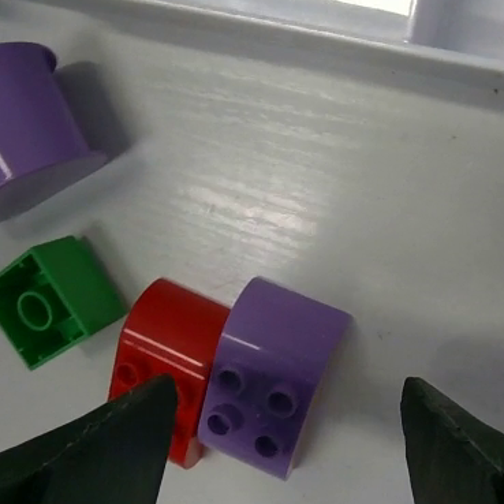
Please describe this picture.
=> A dark two-fingered gripper hovers over a pale surface with a few colourful plastic toy pieces on it.
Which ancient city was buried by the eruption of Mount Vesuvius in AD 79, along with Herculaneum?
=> Pompeii
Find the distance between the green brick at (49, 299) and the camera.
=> 0.167 meters
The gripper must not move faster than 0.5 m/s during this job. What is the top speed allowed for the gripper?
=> 0.5 m/s
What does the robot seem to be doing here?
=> It seems to be reaching down to pick up a toy block.
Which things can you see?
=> A red block, two purple pieces, a green block and the dark fingers of a gripper on a pale surface.
